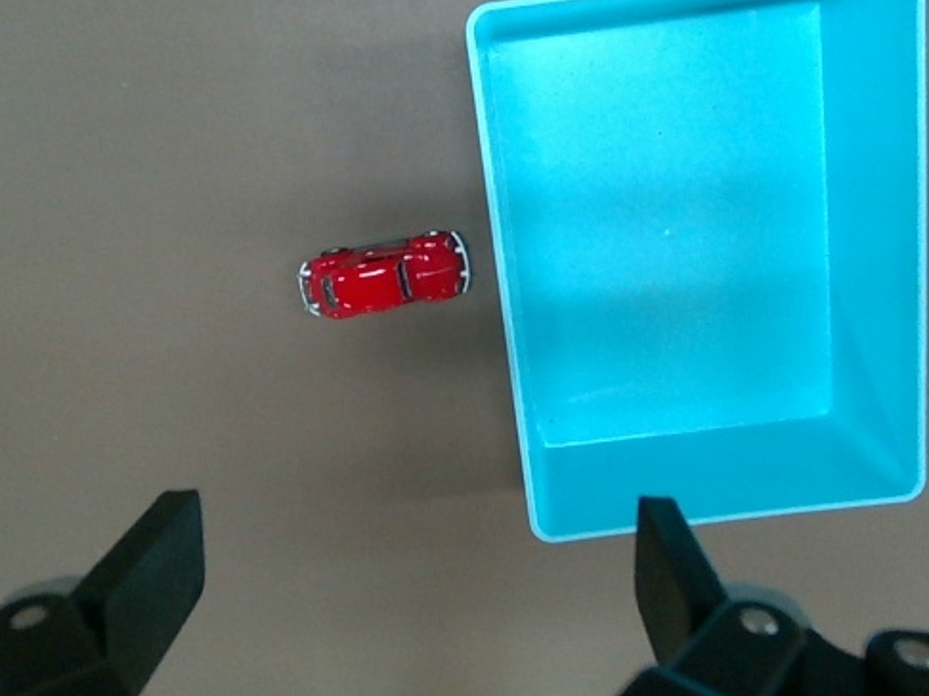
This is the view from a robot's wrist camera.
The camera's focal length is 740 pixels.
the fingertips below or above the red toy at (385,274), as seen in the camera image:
below
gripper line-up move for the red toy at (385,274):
4.4 centimetres to the left / 0.5 centimetres up
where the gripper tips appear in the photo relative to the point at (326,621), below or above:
above
